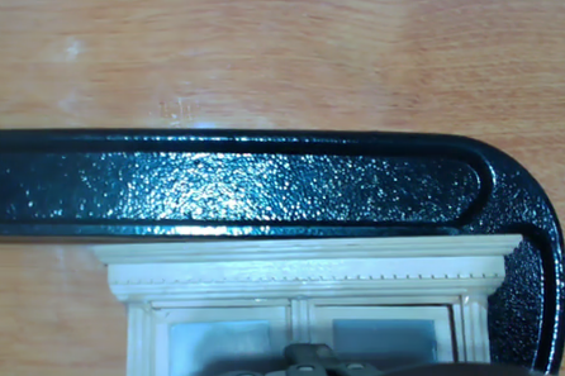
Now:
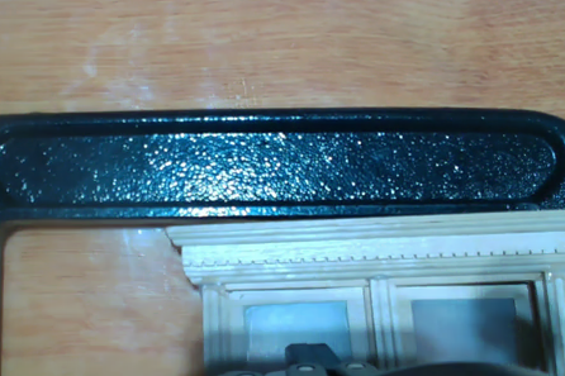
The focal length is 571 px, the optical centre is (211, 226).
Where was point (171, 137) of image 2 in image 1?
[106, 155]
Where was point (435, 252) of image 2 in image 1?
[353, 274]
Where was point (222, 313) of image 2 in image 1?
[146, 330]
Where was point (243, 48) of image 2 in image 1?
[181, 68]
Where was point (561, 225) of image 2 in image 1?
[479, 251]
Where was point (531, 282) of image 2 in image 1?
[449, 305]
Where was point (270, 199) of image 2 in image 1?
[199, 218]
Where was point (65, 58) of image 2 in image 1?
[4, 75]
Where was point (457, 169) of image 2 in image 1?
[382, 191]
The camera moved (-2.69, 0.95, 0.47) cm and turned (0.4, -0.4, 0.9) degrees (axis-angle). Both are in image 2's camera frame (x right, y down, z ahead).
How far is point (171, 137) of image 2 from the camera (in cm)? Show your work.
Same point in image 1: (106, 155)
Lens distortion: small
Corrected for the turn = (106, 155) rotated by (-0.4, 0.4, -0.9) degrees = (109, 161)
Shift in x = 109 - 171 = -62 px
Pixels from centre = 109 - 211 = -102 px
Depth = (focal length × move right - pixels from centre × move ahead) / shift = (571 × (-2.69) - (-102) × 0.47) / (-62) = (-1535.99 - (-47.94)) / (-62) = -1488.05 / (-62) = 24.0 cm
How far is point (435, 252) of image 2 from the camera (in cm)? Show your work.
Same point in image 1: (353, 274)
Lens distortion: small
Corrected for the turn = (353, 274) rotated by (-0.4, 0.4, -0.9) degrees = (358, 276)
Shift in x = 358 - 435 = -77 px
Pixels from centre = 358 - 211 = 147 px
Depth = (focal length × move right - pixels from centre × move ahead) / shift = (571 × (-2.69) - 147 × 0.47) / (-77) = (-1535.99 - 69.09) / (-77) = -1605.08 / (-77) = 20.8 cm
